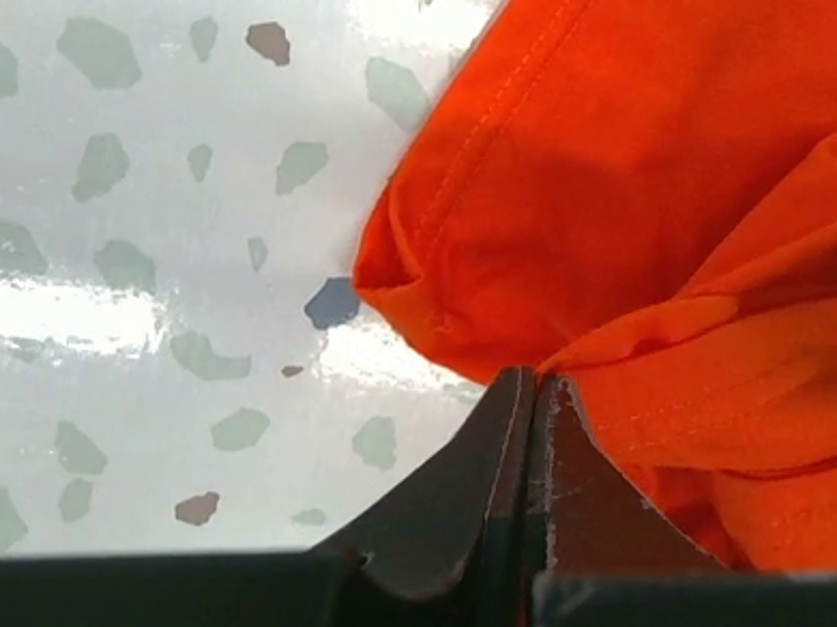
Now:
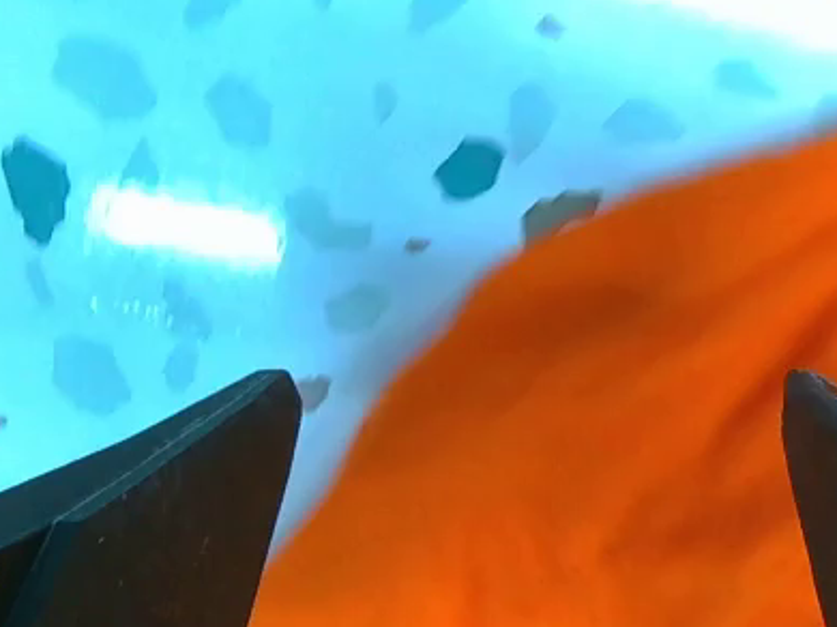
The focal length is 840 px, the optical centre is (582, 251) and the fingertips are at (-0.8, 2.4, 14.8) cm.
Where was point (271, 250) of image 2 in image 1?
[162, 385]
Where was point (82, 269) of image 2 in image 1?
out of view
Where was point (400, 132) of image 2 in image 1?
[272, 277]
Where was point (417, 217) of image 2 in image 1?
[291, 348]
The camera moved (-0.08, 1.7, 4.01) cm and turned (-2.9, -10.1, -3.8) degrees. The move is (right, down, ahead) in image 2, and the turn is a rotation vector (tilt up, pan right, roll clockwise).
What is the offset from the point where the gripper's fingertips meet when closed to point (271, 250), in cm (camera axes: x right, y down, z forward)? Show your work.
In image 1: (162, 385)
Lens distortion: small
With the camera's turn undone = (162, 385) rotated by (2.9, 10.1, 3.8) degrees = (330, 313)
Disparity in y = 313 - 250 = 63 px
Pixels from centre = 313 - 251 = 62 px
Depth = (focal length * move down - pixels from centre * move ahead) / disparity = (840 * 1.7 - 62 * 4.01) / 63 = (1428 - 248.62) / 63 = 1179.38 / 63 = 18.7 cm
Right of the camera = (x - centre x) * depth / focal length = (271 - 582) * 18.7 / 840 = -6.9 cm
Down from the camera = (y - centre y) * depth / focal length = (250 - 251) * 18.7 / 840 = 0.0 cm
From the fingertips = (right, down, depth) - fingertips = (-6.9, 0.0, 18.7) - (-0.8, 2.4, 14.8) = (-6.1, -2.4, 3.9) cm
Is that point where the fingertips would close? no
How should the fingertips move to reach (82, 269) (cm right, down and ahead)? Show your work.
In image 1: out of view, so can't triangulate
Depth by eye ≈ 17.6 cm
Right of the camera = (x - centre x) * depth / focal length = (82 - 582) * 17.6 / 840 = -10.5 cm
Down from the camera = (y - centre y) * depth / focal length = (269 - 251) * 17.6 / 840 = 0.4 cm
From the fingertips = (right, down, depth) - fingertips = (-10.5, 0.4, 17.6) - (-0.8, 2.4, 14.8) = (-9.7, -2.0, 2.8) cm
Is that point where the fingertips would close? no
